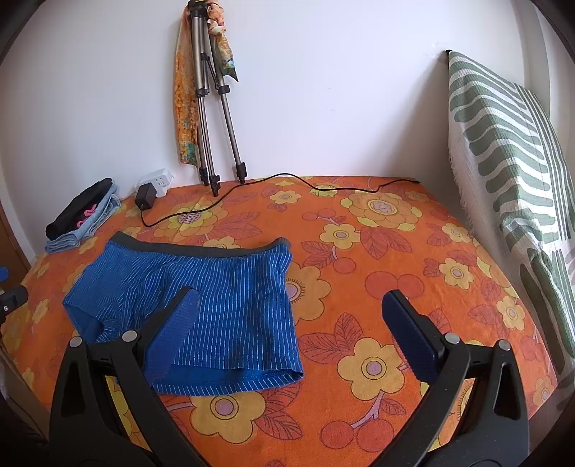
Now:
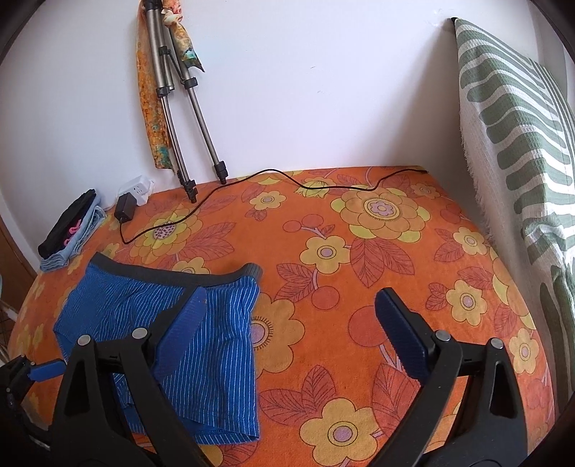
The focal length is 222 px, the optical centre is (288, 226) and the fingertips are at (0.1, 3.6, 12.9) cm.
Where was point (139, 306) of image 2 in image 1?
[173, 273]
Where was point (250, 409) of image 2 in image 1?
[293, 349]
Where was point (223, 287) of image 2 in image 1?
[260, 253]
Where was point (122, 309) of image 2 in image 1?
[154, 276]
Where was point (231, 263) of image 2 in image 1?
[260, 241]
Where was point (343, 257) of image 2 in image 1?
[355, 238]
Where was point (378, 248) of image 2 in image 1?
[382, 233]
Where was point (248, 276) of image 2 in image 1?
[282, 245]
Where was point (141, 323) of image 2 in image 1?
[175, 287]
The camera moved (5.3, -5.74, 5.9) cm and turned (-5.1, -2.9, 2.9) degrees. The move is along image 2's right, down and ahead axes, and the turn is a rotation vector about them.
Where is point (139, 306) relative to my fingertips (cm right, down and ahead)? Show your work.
In image 1: (173, 273)
Lens distortion: too large to triangulate
Estimated depth ~ 22.5 cm
Right of the camera ~ -19.3 cm
Down from the camera ~ 10.4 cm
From the fingertips = (right, down, depth) - fingertips = (-19.3, 10.4, 22.5) - (0.1, 3.6, 12.9) = (-19.4, 6.8, 9.6) cm
Between the fingers? no
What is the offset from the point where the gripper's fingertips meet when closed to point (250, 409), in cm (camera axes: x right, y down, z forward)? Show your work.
In image 1: (293, 349)
Lens distortion: too large to triangulate
Estimated depth ~ 14.0 cm
Right of the camera ~ -3.3 cm
Down from the camera ~ 15.8 cm
From the fingertips = (right, down, depth) - fingertips = (-3.3, 15.8, 14.0) - (0.1, 3.6, 12.9) = (-3.4, 12.2, 1.1) cm
Between the fingers? no
